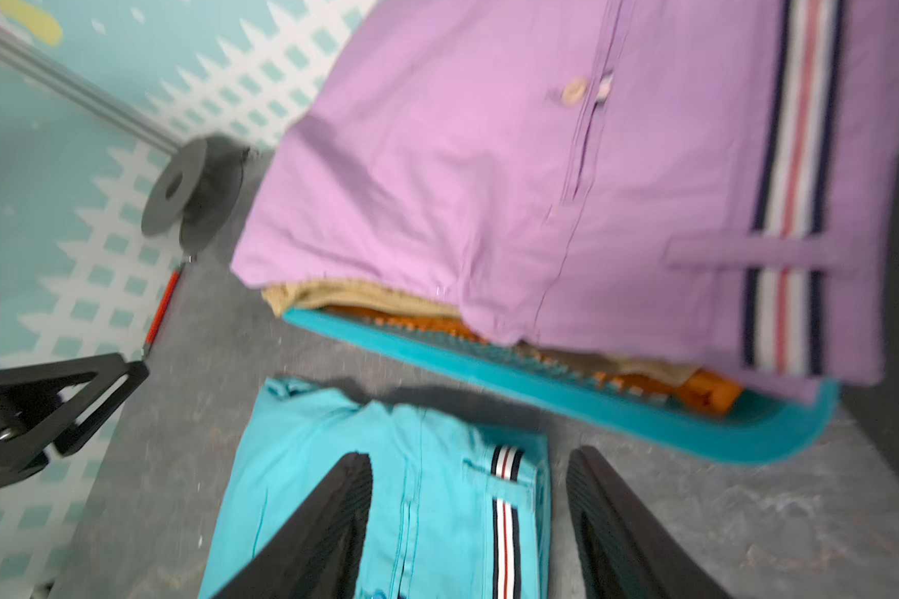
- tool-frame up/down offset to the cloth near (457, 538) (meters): 0.170 down
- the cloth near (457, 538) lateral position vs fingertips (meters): 0.009 left
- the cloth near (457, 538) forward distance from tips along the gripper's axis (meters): 0.081
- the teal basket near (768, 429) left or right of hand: right
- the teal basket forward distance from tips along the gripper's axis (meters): 0.032
